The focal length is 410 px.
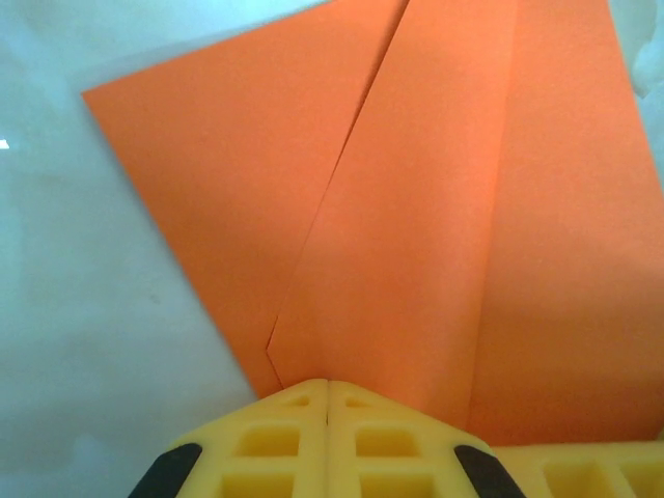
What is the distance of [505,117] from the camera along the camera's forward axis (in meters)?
0.091

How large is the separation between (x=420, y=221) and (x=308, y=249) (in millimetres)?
26

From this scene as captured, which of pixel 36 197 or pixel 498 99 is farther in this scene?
pixel 498 99

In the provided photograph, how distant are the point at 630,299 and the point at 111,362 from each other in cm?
11.8

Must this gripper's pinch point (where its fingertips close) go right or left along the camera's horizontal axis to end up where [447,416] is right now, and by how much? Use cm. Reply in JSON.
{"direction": "right", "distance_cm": 2.9}

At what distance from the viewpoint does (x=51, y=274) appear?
66 millimetres

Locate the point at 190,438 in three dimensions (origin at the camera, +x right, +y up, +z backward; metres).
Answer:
(-0.022, -0.030, -0.067)

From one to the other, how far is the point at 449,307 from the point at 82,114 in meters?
0.082

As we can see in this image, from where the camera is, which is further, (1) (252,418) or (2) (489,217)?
(2) (489,217)

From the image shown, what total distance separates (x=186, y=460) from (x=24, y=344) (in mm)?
34

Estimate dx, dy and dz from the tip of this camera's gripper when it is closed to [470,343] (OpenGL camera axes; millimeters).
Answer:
(34, 12, -5)

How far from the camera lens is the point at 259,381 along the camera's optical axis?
0.087m

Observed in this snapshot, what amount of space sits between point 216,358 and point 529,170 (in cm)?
8.1

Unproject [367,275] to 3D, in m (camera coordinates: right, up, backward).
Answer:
(0.009, -0.005, -0.089)

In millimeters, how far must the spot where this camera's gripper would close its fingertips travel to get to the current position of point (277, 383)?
14

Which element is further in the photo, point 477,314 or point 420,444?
point 477,314

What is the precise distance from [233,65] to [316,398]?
2.50 inches

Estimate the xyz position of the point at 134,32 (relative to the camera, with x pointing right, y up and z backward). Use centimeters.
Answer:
(-3.0, 3.4, -6.3)

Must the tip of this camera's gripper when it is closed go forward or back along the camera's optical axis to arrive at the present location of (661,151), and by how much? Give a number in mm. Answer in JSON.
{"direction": "forward", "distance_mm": 37}

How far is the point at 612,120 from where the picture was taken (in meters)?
0.095

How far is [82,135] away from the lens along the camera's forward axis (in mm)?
63

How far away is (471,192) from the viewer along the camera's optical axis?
3.63 inches

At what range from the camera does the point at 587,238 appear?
9.8cm

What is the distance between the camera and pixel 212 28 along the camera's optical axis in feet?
0.221

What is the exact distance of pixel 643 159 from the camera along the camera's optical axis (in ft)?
0.319
